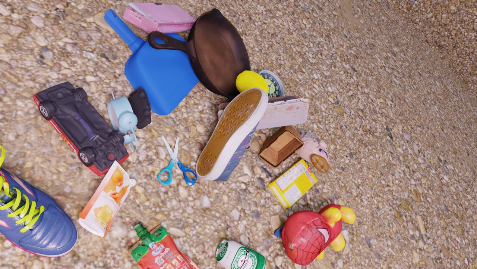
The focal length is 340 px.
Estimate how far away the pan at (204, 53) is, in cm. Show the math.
Edge pixels: (152, 31), (237, 95)
Physical size ≈ 26.2 cm
Size in pixels = √((237 − 152)² + (95 − 31)²) = 106 px
Distance = focal length × physical size / size in pixels = 340 × 26.2 / 106 = 84.0 cm
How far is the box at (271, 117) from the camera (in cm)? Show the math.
Edge pixels: (218, 118), (309, 107)
Physical size ≈ 22.7 cm
Size in pixels = √((309 − 218)² + (118 − 107)²) = 92 px
Distance = focal length × physical size / size in pixels = 340 × 22.7 / 92 = 83.9 cm
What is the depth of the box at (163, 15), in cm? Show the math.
Edge pixels: (123, 16), (195, 19)
Physical size ≈ 18.0 cm
Size in pixels = √((195 − 123)² + (19 − 16)²) = 72 px
Distance = focal length × physical size / size in pixels = 340 × 18.0 / 72 = 85.0 cm
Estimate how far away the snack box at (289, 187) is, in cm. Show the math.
Edge pixels: (276, 198), (311, 170)
Physical size ≈ 11.8 cm
Size in pixels = √((311 − 276)² + (198 − 170)²) = 45 px
Distance = focal length × physical size / size in pixels = 340 × 11.8 / 45 = 89.2 cm
